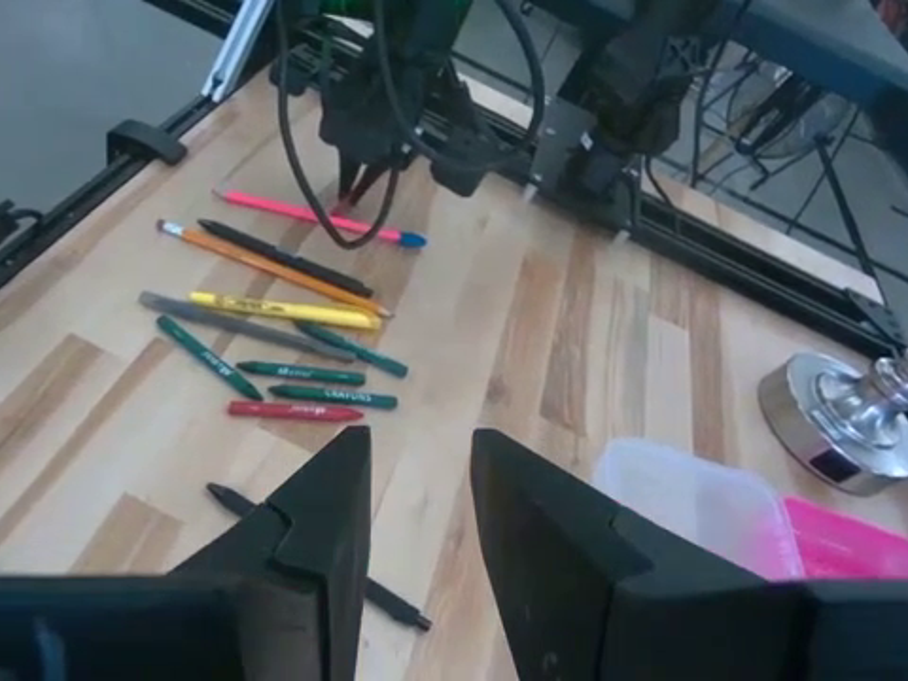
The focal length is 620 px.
The black pen at pixel x=218, y=227 right of the gripper? Reply YES or NO.
NO.
Advance the TCP 20 centimeters along its approach direction: would it remain short of the pink pencil at pixel x=407, y=239? Reply YES or NO.
YES.
Can you confirm the jaws are lined up with the yellow pencil at pixel x=294, y=311 to within 5 centimeters? Reply YES or NO.
NO.
remaining gripper advance to the yellow pencil at pixel x=294, y=311, in centimeters? Digits only.
32.3
How far does the arm still need to advance before the fingertips are even with the green pen at pixel x=167, y=324, in centimeters? Digits only.
28.7
From the wrist camera view, is the green pen at pixel x=167, y=324 on the gripper's left side? Reply YES or NO.
YES.
